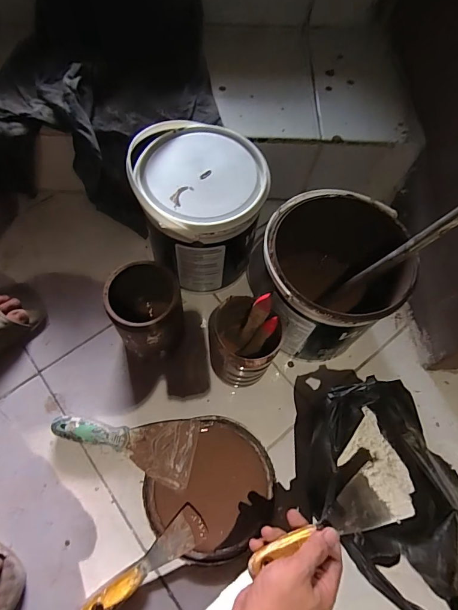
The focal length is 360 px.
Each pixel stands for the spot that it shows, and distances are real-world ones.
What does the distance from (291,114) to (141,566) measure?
72.6 centimetres

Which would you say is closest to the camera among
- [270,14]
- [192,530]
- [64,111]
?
[192,530]

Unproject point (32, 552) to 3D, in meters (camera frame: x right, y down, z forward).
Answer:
(-0.261, 0.328, 0.459)

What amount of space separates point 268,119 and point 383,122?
0.648 ft

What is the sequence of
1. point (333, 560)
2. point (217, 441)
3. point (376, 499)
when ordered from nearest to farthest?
point (333, 560) → point (376, 499) → point (217, 441)

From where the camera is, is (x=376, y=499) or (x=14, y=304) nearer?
(x=376, y=499)

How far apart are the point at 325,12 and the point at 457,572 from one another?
3.082 feet

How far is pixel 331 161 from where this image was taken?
2.161 feet

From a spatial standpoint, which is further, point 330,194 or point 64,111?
point 64,111

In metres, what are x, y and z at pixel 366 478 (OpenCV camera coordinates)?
(0.160, 0.204, 0.431)

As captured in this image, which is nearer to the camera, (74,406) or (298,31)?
(74,406)

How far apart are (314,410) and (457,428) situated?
213 mm

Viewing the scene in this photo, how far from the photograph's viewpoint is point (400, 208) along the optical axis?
687 mm

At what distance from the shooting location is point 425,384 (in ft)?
1.919

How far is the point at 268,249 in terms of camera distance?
45.6cm

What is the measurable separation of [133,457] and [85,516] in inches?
3.92

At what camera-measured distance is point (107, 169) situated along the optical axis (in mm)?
592

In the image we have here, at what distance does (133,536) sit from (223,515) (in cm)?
12.4

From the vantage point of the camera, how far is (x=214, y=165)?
0.502 metres

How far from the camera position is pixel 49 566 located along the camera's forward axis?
0.454 meters

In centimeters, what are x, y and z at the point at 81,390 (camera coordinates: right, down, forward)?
(-23.3, 13.5, 55.2)

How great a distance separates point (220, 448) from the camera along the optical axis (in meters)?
0.514

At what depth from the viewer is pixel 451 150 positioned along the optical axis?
621 millimetres
